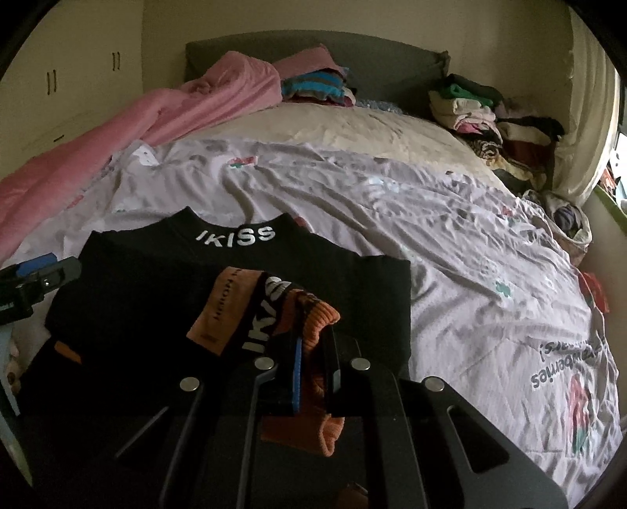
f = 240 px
Looking at this photo, what's the depth of the spot at pixel (469,257) in centimeters? Just the number. -> 28.7
At which pixel can you see the bed, and how far away, in centimeters? -> (431,219), 34.2 cm
Using depth, how far is the spot at pixel (383,99) from the spot at pixel (430,172) in centimeters? Just the number. -> 141.0
